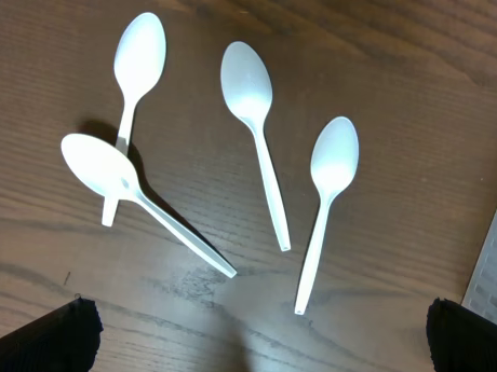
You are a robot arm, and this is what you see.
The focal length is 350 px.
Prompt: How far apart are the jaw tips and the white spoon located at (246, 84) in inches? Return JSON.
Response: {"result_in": 8.2}

